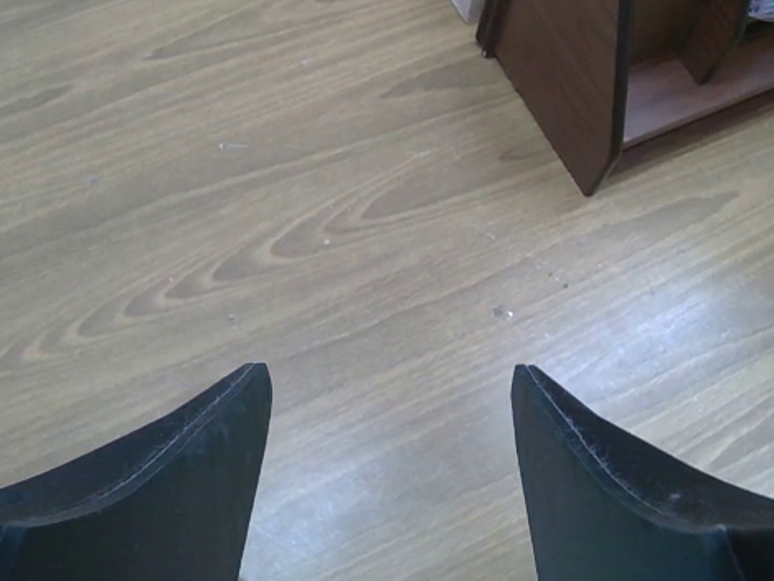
fingers to the organizer at (619, 51) forward along the approach axis: 214 mm
the organizer at (619, 51) sideways distance from gripper: right 106 mm
